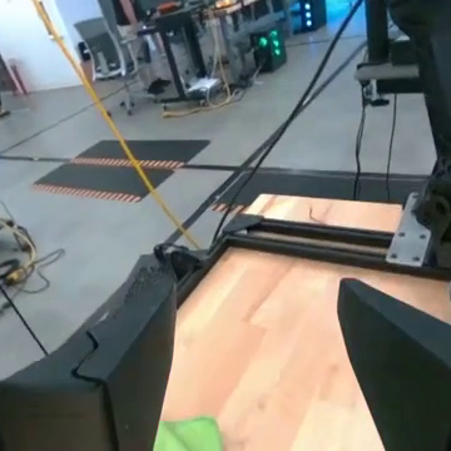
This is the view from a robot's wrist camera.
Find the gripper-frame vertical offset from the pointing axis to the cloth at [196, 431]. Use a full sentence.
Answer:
The TCP, moving up or down in the gripper's own frame to center on the cloth at [196, 431], needs to go 31.5 centimeters down.
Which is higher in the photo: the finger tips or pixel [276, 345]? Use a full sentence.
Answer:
In the photo, the finger tips appear higher than pixel [276, 345].
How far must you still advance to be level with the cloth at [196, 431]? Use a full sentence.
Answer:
The forward offset of the cloth at [196, 431] from the gripper's fingertips along the gripper's pointing direction is 25.3 centimeters.
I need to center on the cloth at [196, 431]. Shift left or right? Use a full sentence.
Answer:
The cloth at [196, 431] lies to the gripper's left.
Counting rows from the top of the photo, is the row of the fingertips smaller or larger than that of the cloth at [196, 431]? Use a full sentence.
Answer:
The row number is smaller for the fingertips.
